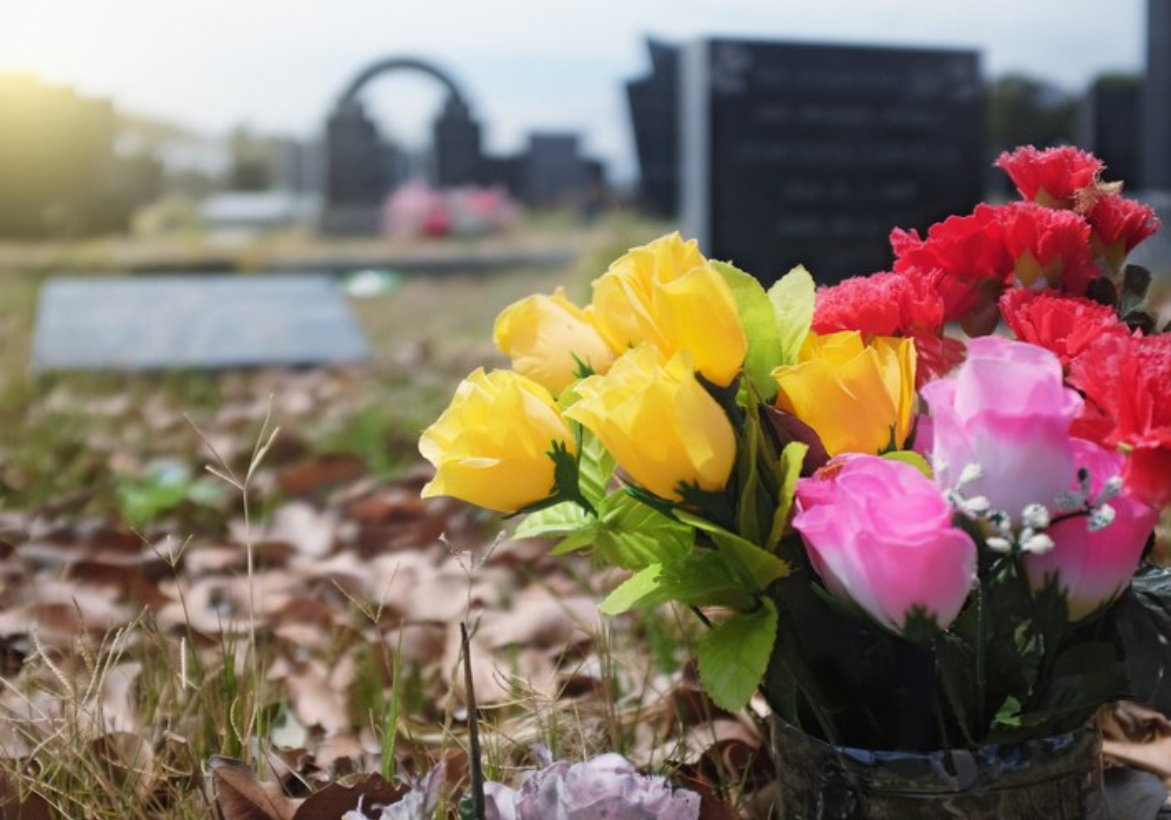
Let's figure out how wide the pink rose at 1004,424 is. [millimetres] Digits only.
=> 70
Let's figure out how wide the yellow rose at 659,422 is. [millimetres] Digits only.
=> 65
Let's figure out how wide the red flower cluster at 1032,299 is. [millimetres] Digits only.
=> 137
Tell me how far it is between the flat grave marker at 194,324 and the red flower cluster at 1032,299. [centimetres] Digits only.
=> 334.2
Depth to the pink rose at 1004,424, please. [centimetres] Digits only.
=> 80.3
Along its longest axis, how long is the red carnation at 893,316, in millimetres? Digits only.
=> 64
